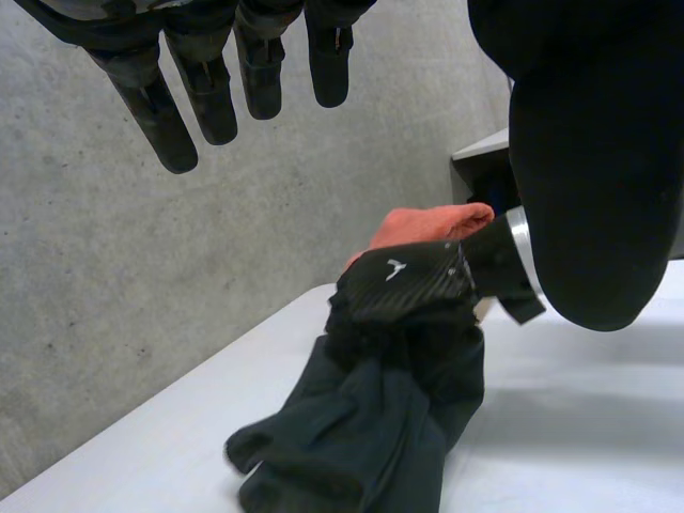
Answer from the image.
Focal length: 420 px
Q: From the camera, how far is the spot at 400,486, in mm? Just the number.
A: 289
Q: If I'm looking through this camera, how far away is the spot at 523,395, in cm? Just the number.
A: 42.4
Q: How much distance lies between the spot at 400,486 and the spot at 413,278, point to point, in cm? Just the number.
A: 14.7
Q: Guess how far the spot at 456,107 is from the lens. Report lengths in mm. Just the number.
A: 1847
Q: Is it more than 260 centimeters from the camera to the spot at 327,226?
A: no
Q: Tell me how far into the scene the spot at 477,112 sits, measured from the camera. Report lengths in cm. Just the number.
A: 205.3
